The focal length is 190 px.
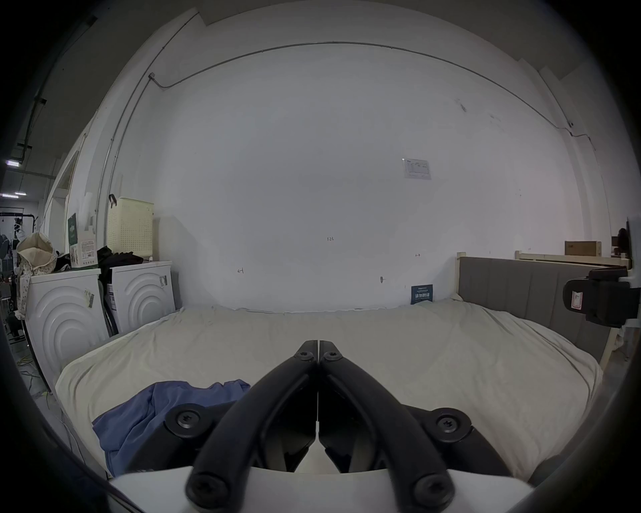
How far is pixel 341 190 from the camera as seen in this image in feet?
3.983

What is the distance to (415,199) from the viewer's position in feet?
3.909

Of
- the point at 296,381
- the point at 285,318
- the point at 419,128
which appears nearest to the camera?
the point at 296,381

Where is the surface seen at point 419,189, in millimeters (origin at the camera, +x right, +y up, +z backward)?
(705, 484, -1187)

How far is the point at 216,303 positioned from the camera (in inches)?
50.11

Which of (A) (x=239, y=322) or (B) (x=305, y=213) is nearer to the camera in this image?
(A) (x=239, y=322)

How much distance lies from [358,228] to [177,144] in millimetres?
1843

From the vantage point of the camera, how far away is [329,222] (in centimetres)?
122.5

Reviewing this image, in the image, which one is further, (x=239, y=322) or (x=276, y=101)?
(x=276, y=101)

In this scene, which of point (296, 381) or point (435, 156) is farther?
point (435, 156)

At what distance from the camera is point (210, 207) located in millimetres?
1261

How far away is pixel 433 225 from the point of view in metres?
1.191

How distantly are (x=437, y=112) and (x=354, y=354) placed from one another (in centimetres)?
193.8

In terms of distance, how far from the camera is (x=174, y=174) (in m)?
1.271

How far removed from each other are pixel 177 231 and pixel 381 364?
1.670 metres

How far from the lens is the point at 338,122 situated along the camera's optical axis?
1.191 m

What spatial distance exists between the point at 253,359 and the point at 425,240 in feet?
4.078

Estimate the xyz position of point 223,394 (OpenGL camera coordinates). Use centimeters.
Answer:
(-24.8, -34.7, -35.9)

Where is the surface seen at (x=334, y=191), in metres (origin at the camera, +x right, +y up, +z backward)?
(0.087, 0.438, -1.217)

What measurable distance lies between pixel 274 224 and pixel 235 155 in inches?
25.96

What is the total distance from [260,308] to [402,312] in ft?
3.048

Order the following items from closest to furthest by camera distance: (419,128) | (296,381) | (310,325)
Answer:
(296,381) < (310,325) < (419,128)

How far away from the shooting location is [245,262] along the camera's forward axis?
4.125ft
